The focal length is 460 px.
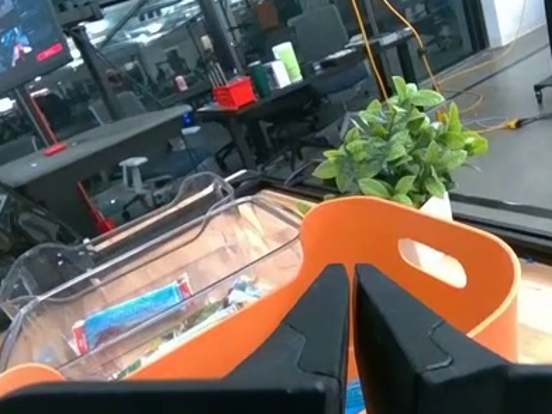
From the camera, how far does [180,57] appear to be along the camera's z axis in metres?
3.502

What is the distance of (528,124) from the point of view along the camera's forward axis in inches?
114.37

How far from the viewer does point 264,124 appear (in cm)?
263.5

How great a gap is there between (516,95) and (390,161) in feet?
11.813

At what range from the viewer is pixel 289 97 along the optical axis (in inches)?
99.14

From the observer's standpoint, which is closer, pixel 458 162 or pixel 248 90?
pixel 458 162

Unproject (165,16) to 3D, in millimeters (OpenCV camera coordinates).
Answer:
(-820, -1422, 3431)

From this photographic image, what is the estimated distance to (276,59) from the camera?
7.902 ft

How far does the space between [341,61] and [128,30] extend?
176.4cm

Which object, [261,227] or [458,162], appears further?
[261,227]

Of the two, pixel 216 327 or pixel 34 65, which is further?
pixel 34 65

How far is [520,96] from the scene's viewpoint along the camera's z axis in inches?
131.15

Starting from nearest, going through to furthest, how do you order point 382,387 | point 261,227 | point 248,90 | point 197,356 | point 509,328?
point 382,387, point 509,328, point 197,356, point 261,227, point 248,90

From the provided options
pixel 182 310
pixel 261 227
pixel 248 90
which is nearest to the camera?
pixel 182 310

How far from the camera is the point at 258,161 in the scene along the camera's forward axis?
2.683 m

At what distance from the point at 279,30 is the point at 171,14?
2.828ft

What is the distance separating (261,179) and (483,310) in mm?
615

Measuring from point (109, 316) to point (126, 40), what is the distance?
3.290m

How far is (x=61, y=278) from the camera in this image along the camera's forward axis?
0.643 metres

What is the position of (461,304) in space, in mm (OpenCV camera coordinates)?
(107, 57, 259)

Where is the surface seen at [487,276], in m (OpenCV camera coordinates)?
(0.109, 0.036, 0.229)

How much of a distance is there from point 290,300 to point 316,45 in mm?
3087

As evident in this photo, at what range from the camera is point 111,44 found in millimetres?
3366
